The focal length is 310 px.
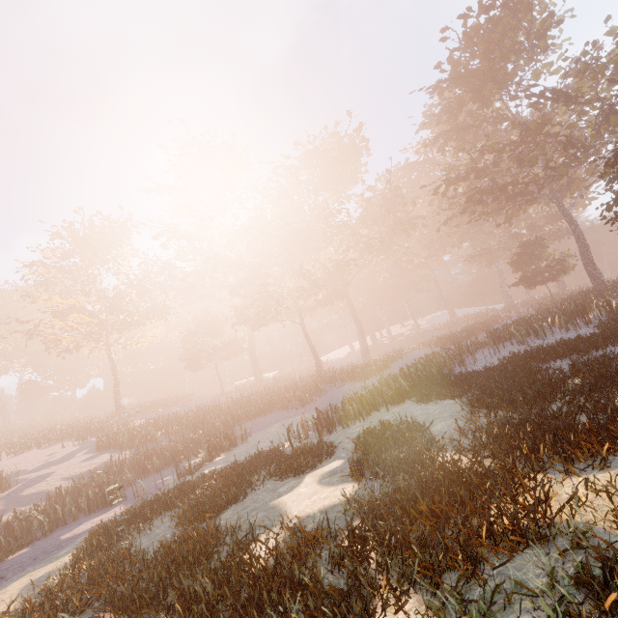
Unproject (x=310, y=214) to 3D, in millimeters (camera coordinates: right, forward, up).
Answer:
(221, 47094, 14349)

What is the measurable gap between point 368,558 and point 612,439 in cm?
468

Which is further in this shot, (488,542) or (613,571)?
(488,542)

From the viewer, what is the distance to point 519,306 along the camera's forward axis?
155ft

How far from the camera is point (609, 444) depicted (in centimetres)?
525

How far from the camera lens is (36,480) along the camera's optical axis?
22.6 meters

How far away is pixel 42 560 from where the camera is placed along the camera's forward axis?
35.3ft

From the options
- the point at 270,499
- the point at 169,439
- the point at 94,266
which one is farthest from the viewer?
the point at 94,266

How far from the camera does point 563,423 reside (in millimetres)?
6488

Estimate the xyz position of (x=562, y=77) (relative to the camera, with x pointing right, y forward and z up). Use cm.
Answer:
(1796, 2189, 1638)

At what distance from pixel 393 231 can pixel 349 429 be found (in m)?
34.2

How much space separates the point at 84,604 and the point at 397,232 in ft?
148

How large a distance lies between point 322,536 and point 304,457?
209 inches

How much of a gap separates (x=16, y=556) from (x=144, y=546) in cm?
840

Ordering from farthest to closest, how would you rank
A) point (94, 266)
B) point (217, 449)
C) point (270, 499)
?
point (94, 266) > point (217, 449) > point (270, 499)

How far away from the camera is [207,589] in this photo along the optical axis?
569 cm

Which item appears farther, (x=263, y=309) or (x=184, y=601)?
(x=263, y=309)

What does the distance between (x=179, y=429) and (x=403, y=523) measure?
85.1 feet

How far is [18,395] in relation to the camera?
3063 inches

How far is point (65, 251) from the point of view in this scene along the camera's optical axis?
37344 mm

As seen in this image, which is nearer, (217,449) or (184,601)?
(184,601)

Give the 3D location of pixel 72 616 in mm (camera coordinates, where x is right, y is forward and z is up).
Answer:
(-5125, 6707, -6676)

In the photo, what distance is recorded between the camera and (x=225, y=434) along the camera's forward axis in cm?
2017
